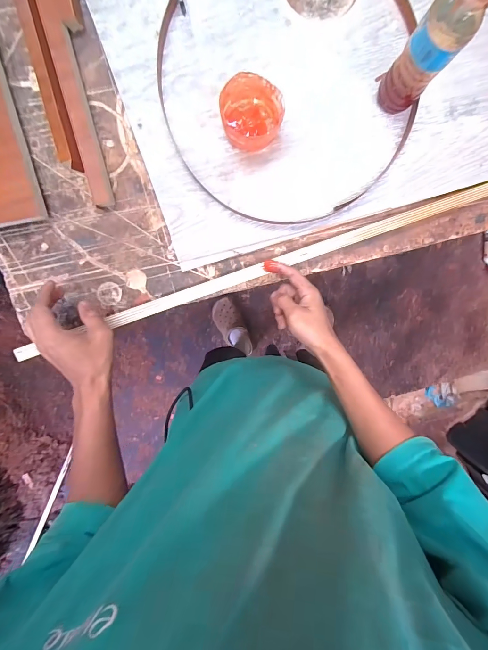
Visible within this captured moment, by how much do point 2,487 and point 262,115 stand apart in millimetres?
1649

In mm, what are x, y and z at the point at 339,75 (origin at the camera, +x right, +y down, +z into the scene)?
(142, -367, 420)

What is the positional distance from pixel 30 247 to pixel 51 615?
42.5 cm

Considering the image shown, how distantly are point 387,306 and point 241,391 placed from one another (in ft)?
3.53

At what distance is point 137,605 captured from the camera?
215 mm

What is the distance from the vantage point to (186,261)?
46.5cm

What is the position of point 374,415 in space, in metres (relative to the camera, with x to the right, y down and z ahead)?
(0.173, 0.116, 0.391)

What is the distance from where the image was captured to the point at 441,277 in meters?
1.27

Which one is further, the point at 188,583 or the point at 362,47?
the point at 362,47

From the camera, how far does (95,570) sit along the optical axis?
0.826ft

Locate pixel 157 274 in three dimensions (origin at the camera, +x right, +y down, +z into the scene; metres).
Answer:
(-0.124, -0.079, 0.480)

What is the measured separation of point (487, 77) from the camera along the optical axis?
1.351ft

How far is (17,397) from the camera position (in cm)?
136.7

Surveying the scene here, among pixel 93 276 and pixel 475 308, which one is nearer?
pixel 93 276

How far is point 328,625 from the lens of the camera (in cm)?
18.8

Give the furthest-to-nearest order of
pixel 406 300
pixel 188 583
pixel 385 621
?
pixel 406 300
pixel 188 583
pixel 385 621

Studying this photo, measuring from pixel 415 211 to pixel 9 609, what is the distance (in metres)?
0.64

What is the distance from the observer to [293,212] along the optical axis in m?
0.45

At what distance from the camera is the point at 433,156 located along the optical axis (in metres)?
0.43

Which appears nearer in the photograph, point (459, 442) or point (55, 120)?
point (55, 120)

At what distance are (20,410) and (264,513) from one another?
1430mm

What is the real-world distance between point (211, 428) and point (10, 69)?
0.53 metres

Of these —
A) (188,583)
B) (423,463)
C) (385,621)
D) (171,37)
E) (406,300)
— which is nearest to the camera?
(385,621)
